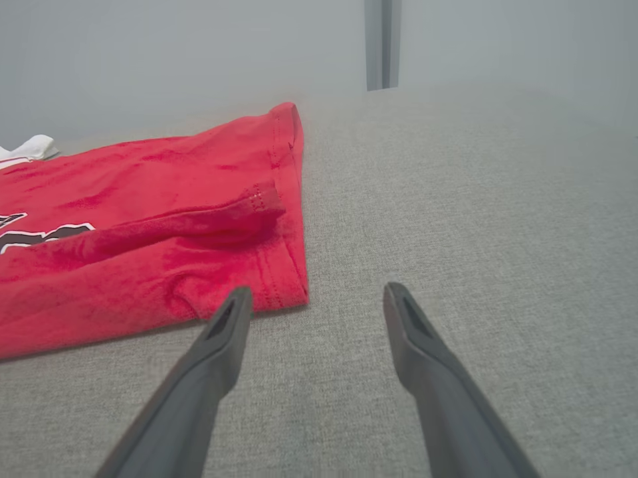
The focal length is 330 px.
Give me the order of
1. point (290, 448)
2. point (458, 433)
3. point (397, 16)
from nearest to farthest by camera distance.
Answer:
point (458, 433) → point (290, 448) → point (397, 16)

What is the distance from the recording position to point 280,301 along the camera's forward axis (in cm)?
15.5

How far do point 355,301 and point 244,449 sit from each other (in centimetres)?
8.0

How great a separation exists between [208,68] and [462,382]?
0.717 m

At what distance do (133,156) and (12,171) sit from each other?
13.5cm

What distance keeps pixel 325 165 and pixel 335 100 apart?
154mm

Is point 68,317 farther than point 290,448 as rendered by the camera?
Yes

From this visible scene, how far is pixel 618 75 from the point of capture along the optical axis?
2.295 ft

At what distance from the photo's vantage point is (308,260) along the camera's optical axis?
183 millimetres

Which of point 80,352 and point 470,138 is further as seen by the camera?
point 470,138

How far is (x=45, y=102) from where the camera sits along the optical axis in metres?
0.656

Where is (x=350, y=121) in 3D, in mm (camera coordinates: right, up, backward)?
(30, 110, -322)

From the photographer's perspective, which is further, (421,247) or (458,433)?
(421,247)

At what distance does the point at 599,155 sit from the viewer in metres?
0.243

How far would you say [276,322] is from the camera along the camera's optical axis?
15.6cm

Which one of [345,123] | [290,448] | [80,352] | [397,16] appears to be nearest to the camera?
[290,448]

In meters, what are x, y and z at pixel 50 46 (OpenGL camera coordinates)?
(-0.484, 0.349, -0.597)

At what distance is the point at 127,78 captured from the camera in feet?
2.112

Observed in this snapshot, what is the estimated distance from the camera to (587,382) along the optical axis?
127mm

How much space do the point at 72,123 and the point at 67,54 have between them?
0.452 ft

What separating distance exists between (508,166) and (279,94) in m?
0.548

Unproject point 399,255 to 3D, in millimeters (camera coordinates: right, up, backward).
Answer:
(44, -10, -181)

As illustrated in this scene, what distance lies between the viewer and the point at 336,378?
13.6 centimetres
